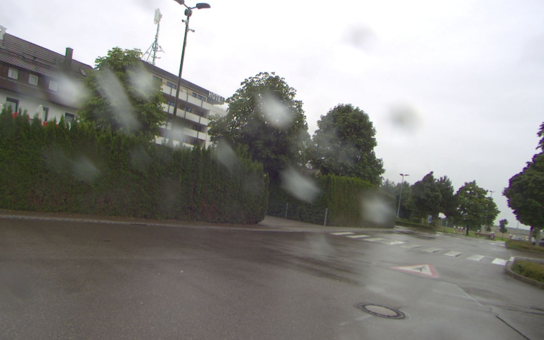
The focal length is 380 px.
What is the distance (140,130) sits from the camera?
52.5ft

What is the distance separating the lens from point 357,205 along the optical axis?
25825 mm

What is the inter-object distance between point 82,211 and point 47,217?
163 cm

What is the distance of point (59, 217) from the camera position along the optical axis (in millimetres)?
11084

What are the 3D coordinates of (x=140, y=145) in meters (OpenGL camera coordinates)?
(-4.76, 0.86, -13.35)

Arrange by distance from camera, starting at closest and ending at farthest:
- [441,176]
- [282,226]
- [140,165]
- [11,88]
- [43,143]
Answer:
[43,143] → [140,165] → [282,226] → [11,88] → [441,176]

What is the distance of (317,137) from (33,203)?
30.4 m

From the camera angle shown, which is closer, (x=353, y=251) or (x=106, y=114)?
(x=353, y=251)

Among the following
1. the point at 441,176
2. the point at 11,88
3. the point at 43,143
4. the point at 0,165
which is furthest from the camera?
the point at 441,176

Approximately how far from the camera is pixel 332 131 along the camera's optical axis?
38908mm

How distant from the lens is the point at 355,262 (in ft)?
34.3

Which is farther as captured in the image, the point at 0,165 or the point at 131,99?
the point at 131,99

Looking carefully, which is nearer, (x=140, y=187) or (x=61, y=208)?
(x=61, y=208)

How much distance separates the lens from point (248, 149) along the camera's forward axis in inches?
870

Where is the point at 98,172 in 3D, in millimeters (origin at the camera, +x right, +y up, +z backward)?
(-5889, -91, -12351)

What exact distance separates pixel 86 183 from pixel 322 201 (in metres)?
13.5

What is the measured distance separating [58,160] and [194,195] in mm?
5103

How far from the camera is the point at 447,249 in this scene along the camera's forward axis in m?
18.3

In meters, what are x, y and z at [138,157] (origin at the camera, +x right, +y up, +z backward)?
(-4.80, 0.44, -13.27)

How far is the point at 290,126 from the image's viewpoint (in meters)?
21.8

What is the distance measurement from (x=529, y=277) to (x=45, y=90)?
121 feet

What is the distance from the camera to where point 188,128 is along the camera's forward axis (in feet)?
229

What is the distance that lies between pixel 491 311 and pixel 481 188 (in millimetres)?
70203
